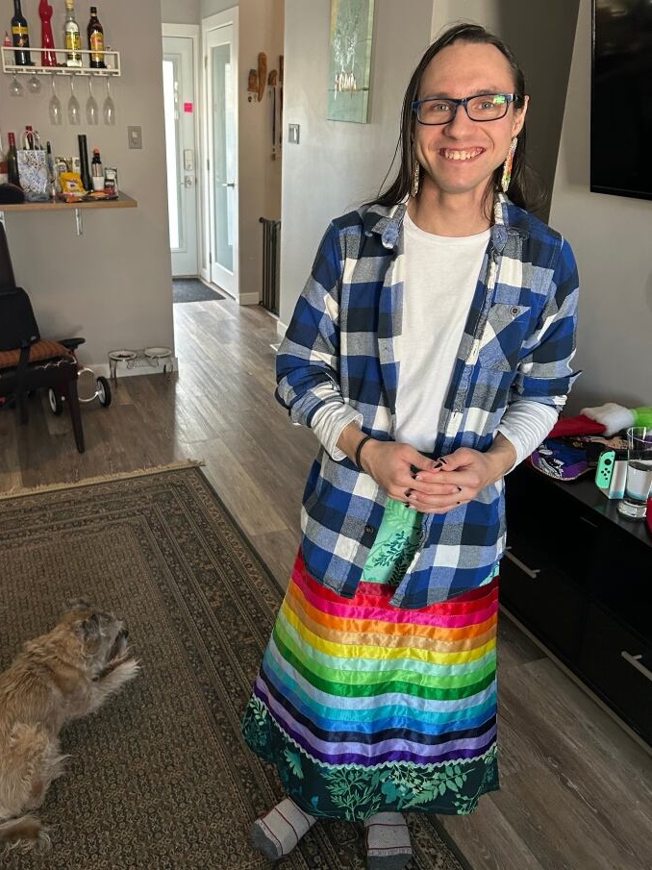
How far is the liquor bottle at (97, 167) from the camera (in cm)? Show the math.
Endpoints: (95, 148), (99, 191)
Real span ~ 22.0 cm
Apparent span = sqrt((99 - 95)**2 + (191 - 148)**2) = 43 px
Focal length ~ 730 px
Depth = focal length * real span / apparent span = 730 * 22.0 / 43 = 373.5 cm
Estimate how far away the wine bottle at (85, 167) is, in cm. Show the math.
Endpoints: (80, 134), (87, 193)
Real span ~ 30.9 cm
Apparent span = sqrt((87 - 80)**2 + (193 - 134)**2) = 59 px
Depth = focal length * real span / apparent span = 730 * 30.9 / 59 = 382.3 cm
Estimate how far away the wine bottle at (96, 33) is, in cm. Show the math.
Endpoints: (93, 6), (97, 69)
Real span ~ 32.0 cm
Apparent span = sqrt((97 - 93)**2 + (69 - 6)**2) = 63 px
Depth = focal length * real span / apparent span = 730 * 32.0 / 63 = 370.8 cm
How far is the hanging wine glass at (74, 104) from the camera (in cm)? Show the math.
Endpoints: (73, 78), (73, 125)
Real span ~ 25.1 cm
Apparent span = 125 - 78 = 47 px
Depth = focal length * real span / apparent span = 730 * 25.1 / 47 = 389.9 cm
